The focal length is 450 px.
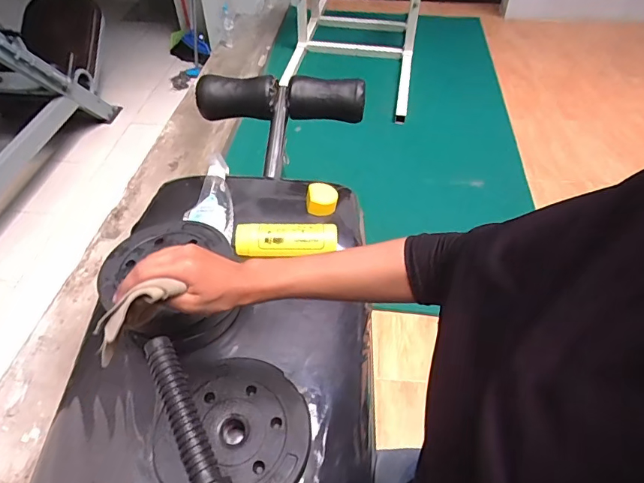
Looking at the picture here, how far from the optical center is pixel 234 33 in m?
2.651

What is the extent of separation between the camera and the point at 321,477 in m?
0.576

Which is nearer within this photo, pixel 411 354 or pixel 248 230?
pixel 248 230

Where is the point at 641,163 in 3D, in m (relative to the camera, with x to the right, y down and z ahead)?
(1.637, -0.398, 2.302)

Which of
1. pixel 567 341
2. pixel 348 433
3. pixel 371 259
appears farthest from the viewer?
pixel 348 433

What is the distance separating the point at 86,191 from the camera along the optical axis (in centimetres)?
223.4

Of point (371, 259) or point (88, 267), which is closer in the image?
point (371, 259)

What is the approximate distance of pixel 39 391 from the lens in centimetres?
122.8

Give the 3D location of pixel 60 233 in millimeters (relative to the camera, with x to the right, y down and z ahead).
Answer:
(-1232, -37, 2117)

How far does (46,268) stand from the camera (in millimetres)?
2017

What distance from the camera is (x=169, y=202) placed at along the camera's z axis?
3.075 feet

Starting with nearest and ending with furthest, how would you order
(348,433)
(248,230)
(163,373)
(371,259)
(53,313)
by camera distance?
(163,373) → (371,259) → (348,433) → (248,230) → (53,313)

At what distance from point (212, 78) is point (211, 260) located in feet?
3.208

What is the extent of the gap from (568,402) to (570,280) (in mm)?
67

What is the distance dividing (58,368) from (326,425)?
3.308 feet

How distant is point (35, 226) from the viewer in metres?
2.057

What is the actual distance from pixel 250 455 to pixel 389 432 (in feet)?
2.423

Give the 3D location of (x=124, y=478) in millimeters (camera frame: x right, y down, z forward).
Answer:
(-244, 294, 556)

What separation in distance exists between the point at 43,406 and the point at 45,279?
38.12 inches

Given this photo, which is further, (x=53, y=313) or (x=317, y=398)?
(x=53, y=313)

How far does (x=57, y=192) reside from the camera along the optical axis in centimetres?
214.9

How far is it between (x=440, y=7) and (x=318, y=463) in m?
2.525

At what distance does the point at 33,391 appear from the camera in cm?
122.9
